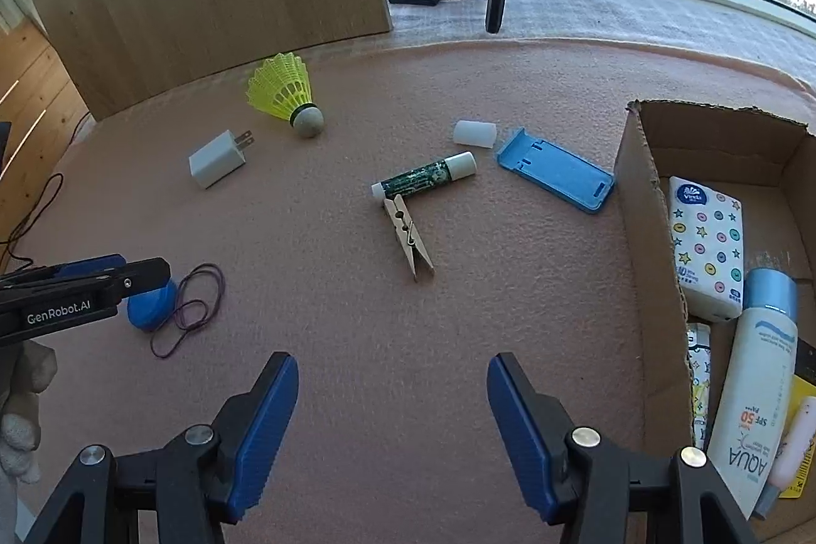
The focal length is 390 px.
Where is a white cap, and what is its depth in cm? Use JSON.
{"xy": [474, 133], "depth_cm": 26.2}
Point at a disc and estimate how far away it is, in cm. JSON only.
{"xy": [154, 311], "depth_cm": 25.1}
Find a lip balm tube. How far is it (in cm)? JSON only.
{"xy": [424, 176], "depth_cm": 24.7}
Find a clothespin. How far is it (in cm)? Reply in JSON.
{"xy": [410, 239], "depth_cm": 23.1}
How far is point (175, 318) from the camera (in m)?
0.260
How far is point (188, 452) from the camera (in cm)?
6.6
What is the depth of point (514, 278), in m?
0.214
